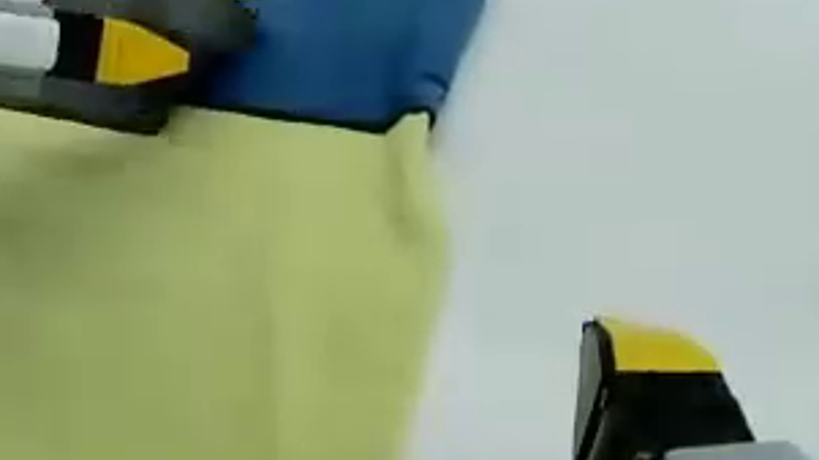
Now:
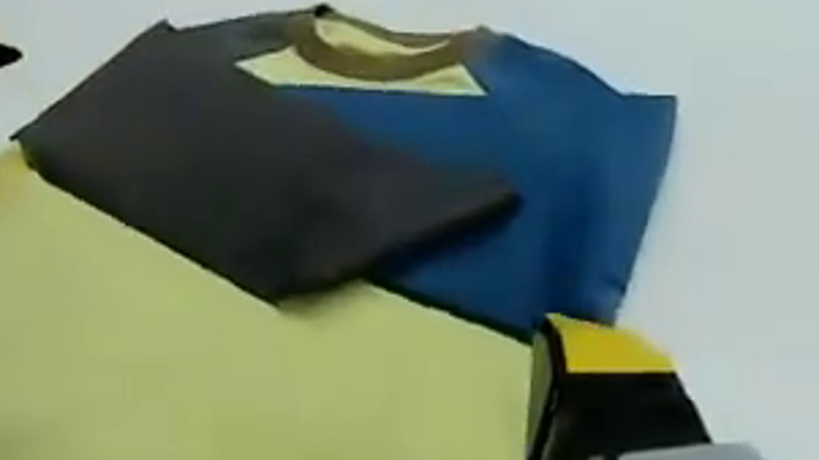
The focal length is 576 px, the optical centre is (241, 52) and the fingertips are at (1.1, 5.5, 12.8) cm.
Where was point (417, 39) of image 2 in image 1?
out of view
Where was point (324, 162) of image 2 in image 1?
[203, 53]
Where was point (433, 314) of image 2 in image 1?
[296, 134]
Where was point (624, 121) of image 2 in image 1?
out of view
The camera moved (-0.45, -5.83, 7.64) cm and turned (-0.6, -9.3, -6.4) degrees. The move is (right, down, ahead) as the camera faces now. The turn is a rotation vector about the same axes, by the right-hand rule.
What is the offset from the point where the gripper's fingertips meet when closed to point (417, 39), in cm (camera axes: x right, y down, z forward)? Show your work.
Same point in image 1: out of view, so can't triangulate
Depth: about 35.1 cm
Right of the camera: about 11.1 cm
Down from the camera: about -0.8 cm
From the fingertips = (right, down, depth) - fingertips = (11.1, -0.8, 35.1) - (1.1, 5.5, 12.8) = (10.0, -6.3, 22.3) cm
Would closing now pinch that exact spot? no
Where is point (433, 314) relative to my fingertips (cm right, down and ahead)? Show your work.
Same point in image 1: (296, 134)
Lens distortion: too large to triangulate
Depth: about 18.6 cm
Right of the camera: about 7.0 cm
Down from the camera: about 9.5 cm
From the fingertips = (right, down, depth) - fingertips = (7.0, 9.5, 18.6) - (1.1, 5.5, 12.8) = (5.9, 4.0, 5.8) cm
Would closing now pinch that exact spot? no
